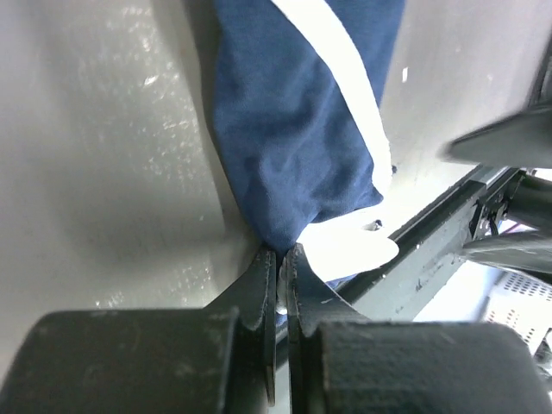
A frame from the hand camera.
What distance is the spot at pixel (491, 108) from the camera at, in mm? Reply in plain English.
Its depth is about 299 millimeters.
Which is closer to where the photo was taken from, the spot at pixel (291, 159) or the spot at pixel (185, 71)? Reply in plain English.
Pretty sure it's the spot at pixel (185, 71).
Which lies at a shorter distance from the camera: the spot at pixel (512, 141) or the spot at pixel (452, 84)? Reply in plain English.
Looks like the spot at pixel (512, 141).
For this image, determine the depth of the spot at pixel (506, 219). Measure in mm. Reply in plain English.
Around 435 millimeters.
